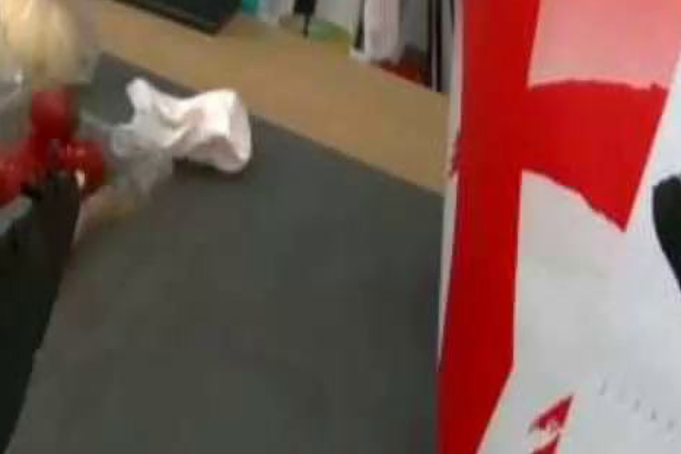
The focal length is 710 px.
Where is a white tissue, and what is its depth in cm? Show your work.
Position in the image: (203, 129)
Edges: (133, 115), (249, 134)
Span in pixels = √((249 - 133)² + (134 - 115)²) = 118 px
Physical span ≈ 8.4 cm
Depth = focal length × physical span / span in pixels = 710 × 8.4 / 118 = 50.5 cm
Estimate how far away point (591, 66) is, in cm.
21.1
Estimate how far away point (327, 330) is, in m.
0.389
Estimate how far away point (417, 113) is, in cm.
72.9
